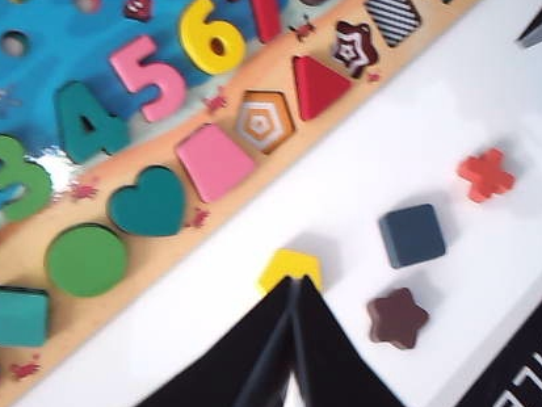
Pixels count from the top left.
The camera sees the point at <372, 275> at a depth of 336mm.
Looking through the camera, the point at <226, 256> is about 319mm away.
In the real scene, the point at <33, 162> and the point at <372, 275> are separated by 183mm, point to point.
